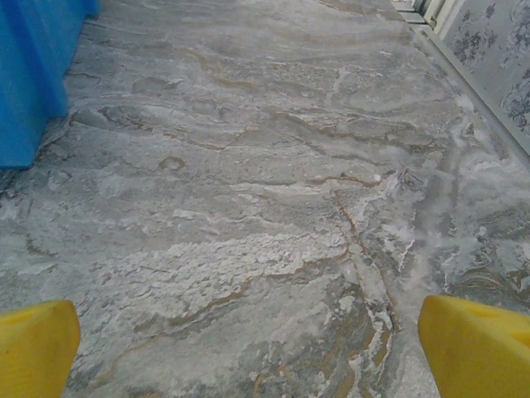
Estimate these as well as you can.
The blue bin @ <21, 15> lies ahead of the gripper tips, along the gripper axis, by 11.5 cm.
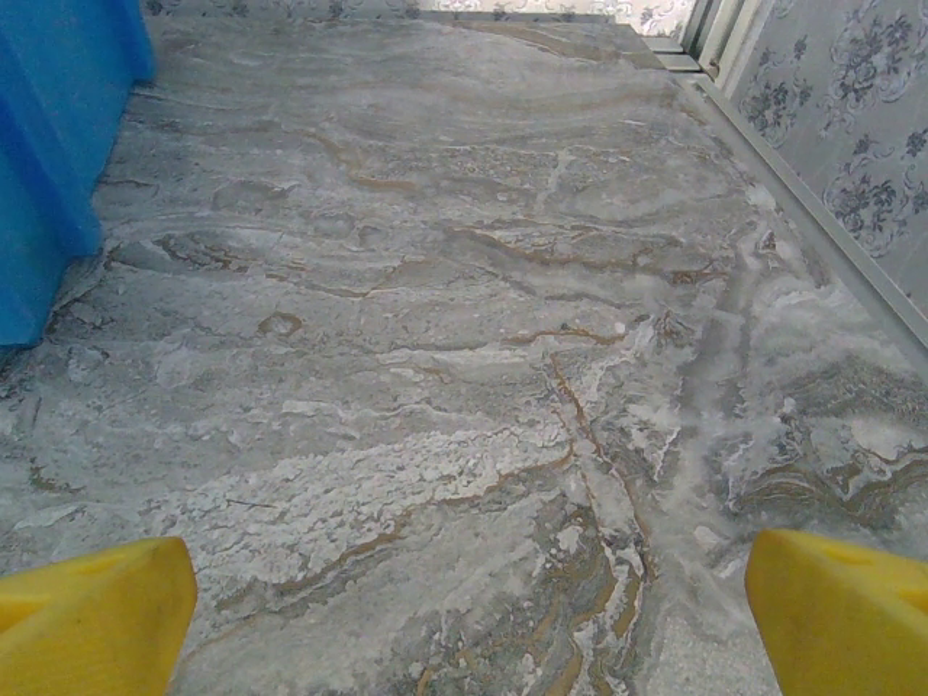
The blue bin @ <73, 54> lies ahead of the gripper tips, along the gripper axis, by 17.9 cm.
